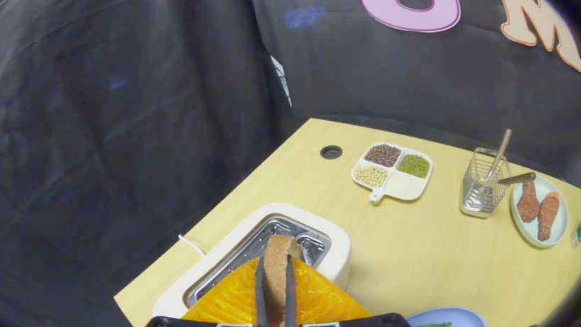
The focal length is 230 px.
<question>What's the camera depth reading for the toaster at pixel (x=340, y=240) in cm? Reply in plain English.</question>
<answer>Along the camera's viewing axis, the toaster at pixel (x=340, y=240) is 19.6 cm out.</answer>
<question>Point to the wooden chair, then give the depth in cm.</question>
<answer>I can't spot any wooden chair.</answer>
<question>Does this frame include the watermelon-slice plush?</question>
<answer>Nope.</answer>
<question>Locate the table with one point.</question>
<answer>(x=423, y=262)</answer>
